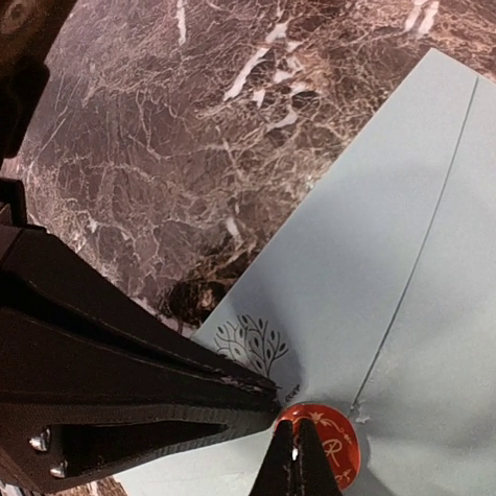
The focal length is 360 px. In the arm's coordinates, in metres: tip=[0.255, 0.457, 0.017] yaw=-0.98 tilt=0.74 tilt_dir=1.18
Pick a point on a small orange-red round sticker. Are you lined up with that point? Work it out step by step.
Small orange-red round sticker: pixel (335, 430)
Going straight down, the gripper lands at: (302, 428)
Error right in the picture: about 0.013 m
Error up in the picture: about 0.003 m
Picture right, in the arm's axes = (cos(yaw), sin(yaw)) = (cos(-0.98), sin(-0.98)) = (0.557, -0.830)
Picture up, in the arm's axes = (-sin(yaw), cos(yaw)) = (0.830, 0.557)
Move = error right * picture right + error up * picture up = 0.013 * (0.557, -0.830) + 0.003 * (0.830, 0.557) = (0.010, -0.009) m
Target = tip + move = (0.255, 0.457) + (0.010, -0.009) = (0.265, 0.448) m
Distance to move = sqrt(0.010^2 + (-0.009)^2) = 0.013 m
Lined up (within 0.02 m)? 0.013 < 0.02, so yes
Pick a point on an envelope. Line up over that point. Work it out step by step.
Envelope: pixel (444, 294)
Going straight down, the gripper lands at: (302, 428)
Error right in the picture: about 0.041 m
Error up in the picture: about 0.039 m
Picture right, in the arm's axes = (cos(yaw), sin(yaw)) = (cos(-0.98), sin(-0.98)) = (0.557, -0.830)
Picture up, in the arm's axes = (-sin(yaw), cos(yaw)) = (0.830, 0.557)
Move = error right * picture right + error up * picture up = 0.041 * (0.557, -0.830) + 0.039 * (0.830, 0.557) = (0.055, -0.012) m
Target = tip + move = (0.255, 0.457) + (0.055, -0.012) = (0.310, 0.445) m
Distance to move = sqrt(0.055^2 + (-0.012)^2) = 0.056 m
Already lined up (within 0.02 m)? 0.056 >= 0.02, so no
